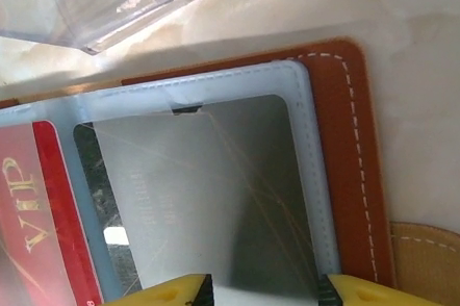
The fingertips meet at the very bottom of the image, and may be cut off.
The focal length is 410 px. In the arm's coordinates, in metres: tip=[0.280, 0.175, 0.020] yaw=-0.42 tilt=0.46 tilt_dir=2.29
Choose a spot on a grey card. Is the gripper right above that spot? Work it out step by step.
Grey card: pixel (214, 198)
Spot straight below the gripper: (282, 276)
Offset right in the image ≈ -0.017 m
Offset up in the image ≈ 0.019 m
Image right, in the arm's axes = (cos(yaw), sin(yaw)) = (cos(-0.42), sin(-0.42)) = (0.913, -0.408)
Image up, in the arm's axes = (-sin(yaw), cos(yaw)) = (0.408, 0.913)
Move = offset right × image right + offset up × image up = -0.017 × (0.913, -0.408) + 0.019 × (0.408, 0.913) = (-0.008, 0.024) m
Target = tip + move = (0.280, 0.175) + (-0.008, 0.024) = (0.272, 0.199) m
Distance to move = √((-0.008)² + 0.024²) = 0.025 m
Lined up (within 0.02 m)? 0.025 ≥ 0.02, so no
